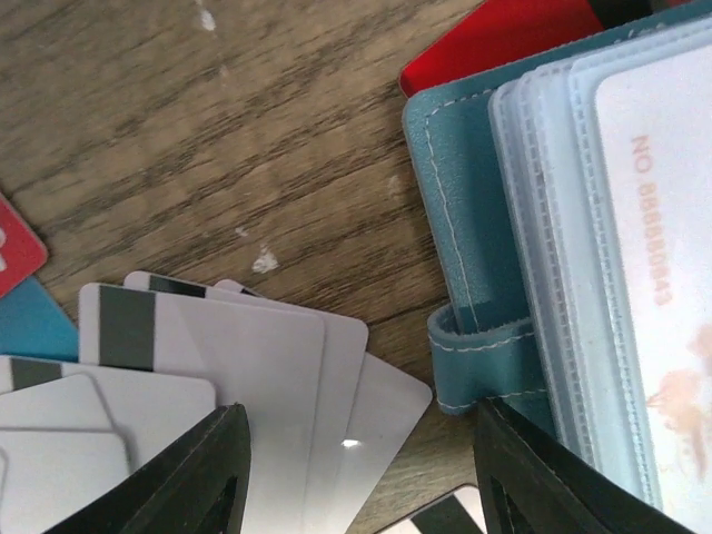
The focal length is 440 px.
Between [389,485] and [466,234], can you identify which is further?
[389,485]

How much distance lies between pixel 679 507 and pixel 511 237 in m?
0.057

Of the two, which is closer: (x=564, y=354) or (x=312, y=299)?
(x=564, y=354)

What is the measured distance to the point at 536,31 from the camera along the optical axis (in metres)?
0.081

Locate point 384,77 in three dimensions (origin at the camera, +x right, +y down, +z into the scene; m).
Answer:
(0.005, -0.037, 0.084)

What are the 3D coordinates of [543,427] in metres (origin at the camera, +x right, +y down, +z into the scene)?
(0.035, 0.030, 0.084)

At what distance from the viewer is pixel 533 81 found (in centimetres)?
6.3

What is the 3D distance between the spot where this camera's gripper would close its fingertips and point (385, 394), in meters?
0.009

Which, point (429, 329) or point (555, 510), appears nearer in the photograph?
point (555, 510)

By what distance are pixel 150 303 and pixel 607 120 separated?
93 millimetres

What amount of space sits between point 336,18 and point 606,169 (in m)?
0.056

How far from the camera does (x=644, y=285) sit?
6.9 centimetres

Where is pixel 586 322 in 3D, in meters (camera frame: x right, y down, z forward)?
(0.037, 0.008, 0.070)

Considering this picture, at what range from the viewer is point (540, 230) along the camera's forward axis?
68mm

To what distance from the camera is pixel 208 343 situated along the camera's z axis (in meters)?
0.097

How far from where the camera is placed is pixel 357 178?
0.290ft

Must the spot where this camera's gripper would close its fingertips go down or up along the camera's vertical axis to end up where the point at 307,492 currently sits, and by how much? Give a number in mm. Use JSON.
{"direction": "down", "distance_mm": 18}

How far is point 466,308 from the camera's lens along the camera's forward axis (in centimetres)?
8.3

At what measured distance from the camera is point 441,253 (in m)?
0.083

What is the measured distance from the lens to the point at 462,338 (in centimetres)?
8.2

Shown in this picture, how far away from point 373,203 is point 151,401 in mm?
67

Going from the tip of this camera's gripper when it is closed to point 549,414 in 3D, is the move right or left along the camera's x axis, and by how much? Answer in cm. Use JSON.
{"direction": "right", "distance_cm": 3.5}

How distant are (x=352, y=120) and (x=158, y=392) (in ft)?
0.242

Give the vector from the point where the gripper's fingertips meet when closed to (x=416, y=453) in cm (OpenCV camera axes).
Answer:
(1.3, 0.8, 0.6)

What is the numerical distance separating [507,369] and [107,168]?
9.0 centimetres
